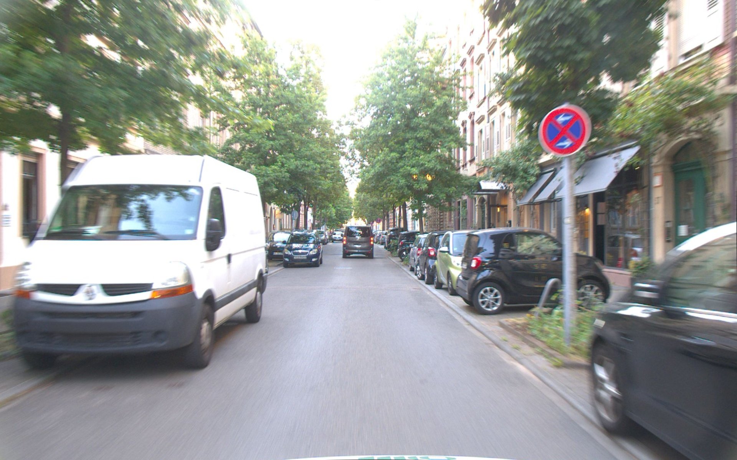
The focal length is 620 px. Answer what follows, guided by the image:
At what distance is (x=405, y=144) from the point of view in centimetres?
2750

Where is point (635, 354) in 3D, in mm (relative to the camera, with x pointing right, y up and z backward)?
(1819, -853, -4325)

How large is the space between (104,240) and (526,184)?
17.8 m

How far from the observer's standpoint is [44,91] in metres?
7.83

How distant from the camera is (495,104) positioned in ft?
101

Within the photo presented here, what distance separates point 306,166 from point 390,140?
3952 mm

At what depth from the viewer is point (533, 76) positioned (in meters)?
8.72

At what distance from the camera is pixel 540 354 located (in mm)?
7837

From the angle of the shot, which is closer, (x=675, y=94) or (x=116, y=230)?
(x=116, y=230)

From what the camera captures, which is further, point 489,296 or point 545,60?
point 489,296

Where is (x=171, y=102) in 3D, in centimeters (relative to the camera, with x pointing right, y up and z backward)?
(-335, 194, -1020)

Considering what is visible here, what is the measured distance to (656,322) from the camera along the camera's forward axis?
416 cm

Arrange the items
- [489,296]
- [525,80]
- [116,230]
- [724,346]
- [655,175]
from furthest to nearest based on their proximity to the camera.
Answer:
[655,175], [489,296], [525,80], [116,230], [724,346]

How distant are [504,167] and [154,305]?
60.4 ft

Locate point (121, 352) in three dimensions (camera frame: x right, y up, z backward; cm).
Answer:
(-253, -121, -619)

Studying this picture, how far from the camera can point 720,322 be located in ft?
11.3

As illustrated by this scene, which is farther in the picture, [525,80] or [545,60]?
[525,80]

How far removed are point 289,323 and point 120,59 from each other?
5.05 m

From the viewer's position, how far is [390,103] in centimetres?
2840

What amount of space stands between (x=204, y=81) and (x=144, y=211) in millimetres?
3129

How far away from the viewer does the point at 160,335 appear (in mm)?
6260

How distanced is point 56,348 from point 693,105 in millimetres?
11493

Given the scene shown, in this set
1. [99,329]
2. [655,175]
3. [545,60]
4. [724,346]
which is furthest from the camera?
[655,175]
